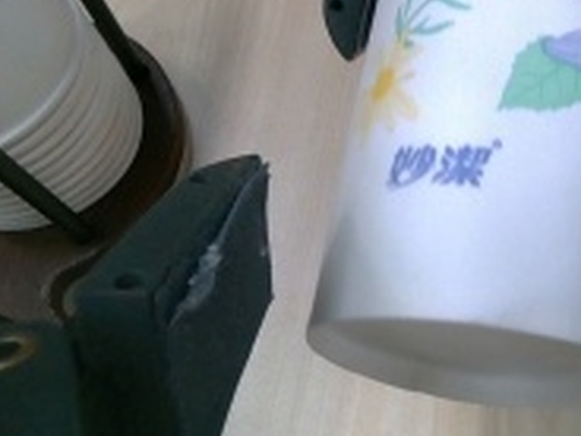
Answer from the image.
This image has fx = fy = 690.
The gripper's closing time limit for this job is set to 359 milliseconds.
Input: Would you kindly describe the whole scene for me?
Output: A pale, wood-look surface fills the background, with a white cup decorated with flowers, leaves and blue lettering on the right. Dark, worn gripper parts reach in from the lower left and the top edge. At the upper left, a stack of white, ridged items sits in a holder with black rods and a dark brown base.
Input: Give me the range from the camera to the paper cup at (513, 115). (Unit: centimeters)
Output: 9.1
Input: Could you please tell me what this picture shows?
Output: It shows a white cup with a floral design and blue Chinese characters beside dark gripper parts, with a stack of white, round-rimmed items at the left, all over a light wood-look surface.
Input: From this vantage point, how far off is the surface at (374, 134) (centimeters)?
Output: 10.5
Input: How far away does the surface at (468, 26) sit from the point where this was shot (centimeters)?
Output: 9.8
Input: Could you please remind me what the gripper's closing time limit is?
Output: The closing time limit is 359 milliseconds.
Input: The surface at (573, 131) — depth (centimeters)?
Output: 9.0
